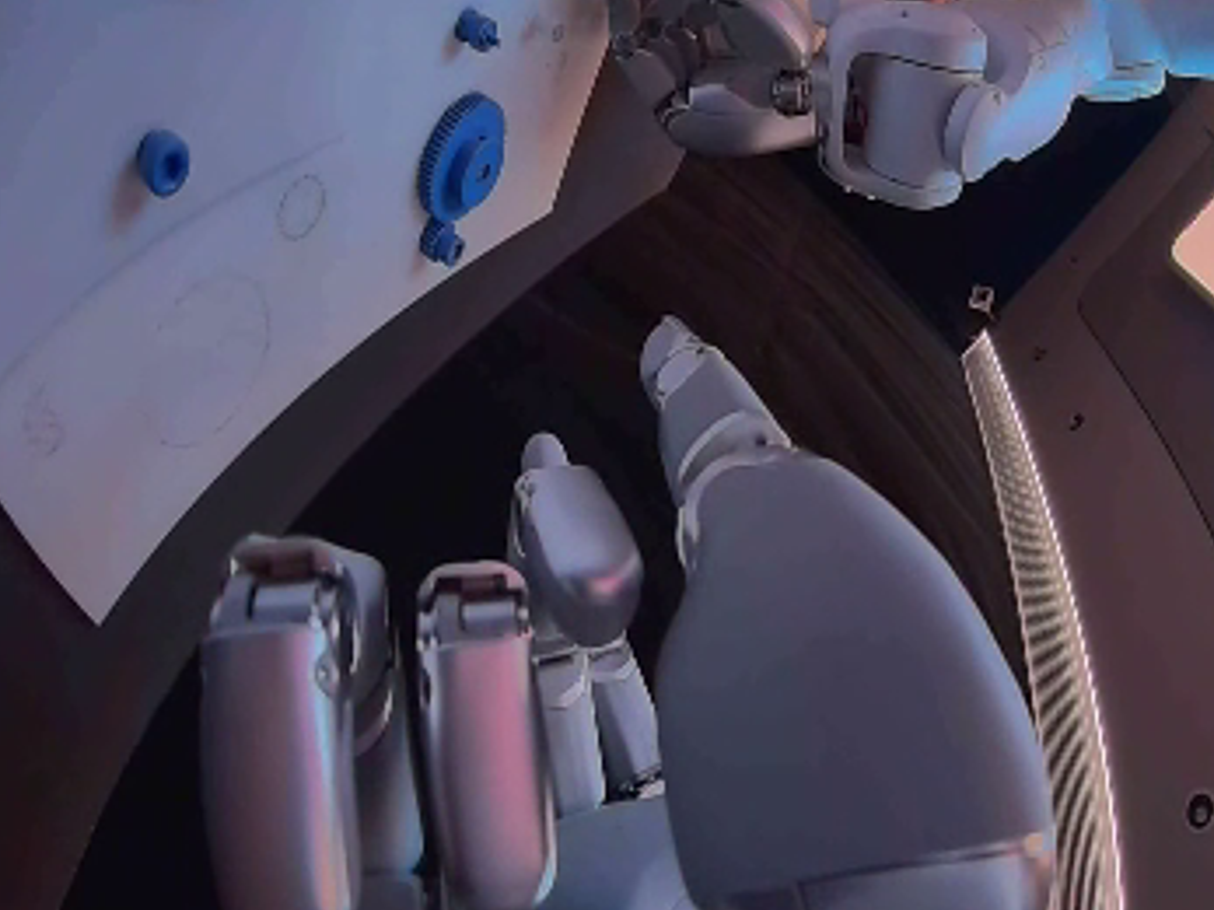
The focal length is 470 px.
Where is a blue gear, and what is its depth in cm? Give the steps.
Location: (463, 162)
Opposite edges: (435, 214), (492, 102)
Size in pixels = sqrt((492 - 435)^2 + (214 - 102)^2) = 126 px
Physical size ≈ 5.5 cm
Depth = focal length * physical size / size in pixels = 470 * 5.5 / 126 = 20.5 cm
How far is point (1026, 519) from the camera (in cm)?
160.6
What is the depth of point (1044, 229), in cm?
209.9
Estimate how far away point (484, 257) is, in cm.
32.3
